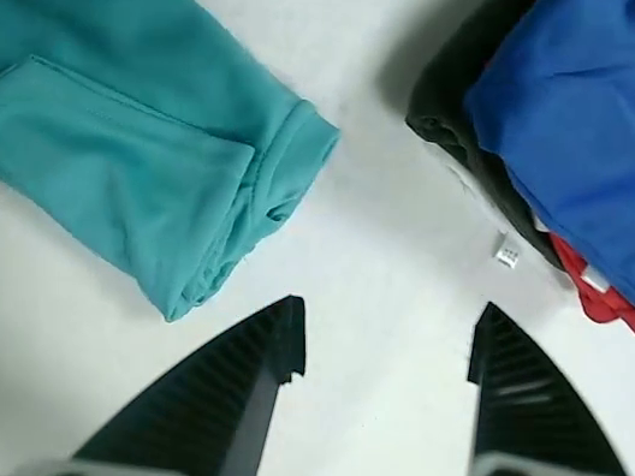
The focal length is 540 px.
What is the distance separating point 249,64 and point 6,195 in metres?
0.133

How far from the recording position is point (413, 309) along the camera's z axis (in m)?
0.307

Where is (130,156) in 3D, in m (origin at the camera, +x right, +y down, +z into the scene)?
(-0.089, -0.039, 0.261)

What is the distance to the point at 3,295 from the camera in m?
0.263

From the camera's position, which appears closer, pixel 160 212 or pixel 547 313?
pixel 160 212

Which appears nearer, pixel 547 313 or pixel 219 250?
pixel 219 250

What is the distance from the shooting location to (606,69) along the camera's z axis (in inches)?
9.40

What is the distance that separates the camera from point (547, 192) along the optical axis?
23.1 centimetres

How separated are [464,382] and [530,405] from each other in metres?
0.231

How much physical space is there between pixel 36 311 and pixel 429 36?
0.251m

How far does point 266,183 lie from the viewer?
269 millimetres

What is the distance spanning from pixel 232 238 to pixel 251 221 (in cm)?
1.3

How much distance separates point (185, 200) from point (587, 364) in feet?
0.835

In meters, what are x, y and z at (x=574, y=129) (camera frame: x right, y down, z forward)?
(0.109, -0.046, 0.233)

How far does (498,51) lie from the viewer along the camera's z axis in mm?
244

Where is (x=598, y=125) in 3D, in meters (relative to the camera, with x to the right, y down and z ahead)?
(0.121, -0.048, 0.236)

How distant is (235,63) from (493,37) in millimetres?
127

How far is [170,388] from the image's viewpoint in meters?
0.100

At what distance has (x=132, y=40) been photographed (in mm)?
261

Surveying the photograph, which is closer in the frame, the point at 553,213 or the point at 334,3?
the point at 553,213

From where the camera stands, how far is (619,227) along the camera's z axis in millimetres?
246
